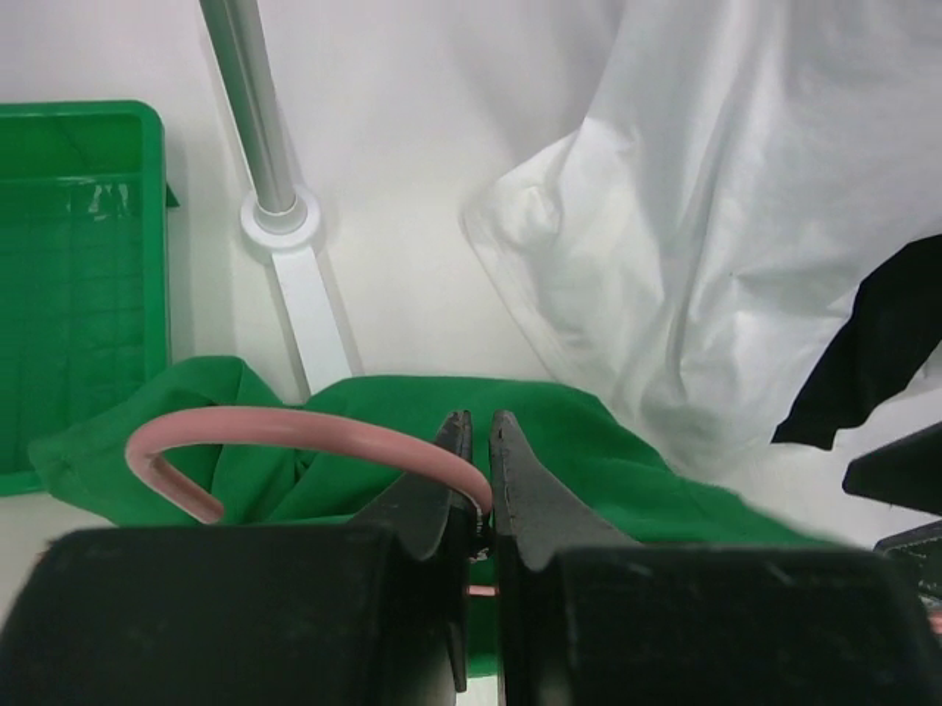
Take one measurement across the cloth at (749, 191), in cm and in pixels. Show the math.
Physical size: about 20.7 cm
Opposite edges: (602, 78), (863, 278)
Size in the image = sqrt((863 - 602)^2 + (278 - 78)^2) = 329 px
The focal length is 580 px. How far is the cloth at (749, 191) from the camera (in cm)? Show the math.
Depth = focal length * physical size / size in the image = 580 * 20.7 / 329 = 36.5 cm
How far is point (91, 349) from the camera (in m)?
0.38
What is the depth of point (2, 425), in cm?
35.3
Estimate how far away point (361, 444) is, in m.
0.08
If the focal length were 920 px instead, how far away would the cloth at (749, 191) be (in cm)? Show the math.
Depth = focal length * physical size / size in the image = 920 * 20.7 / 329 = 57.9 cm
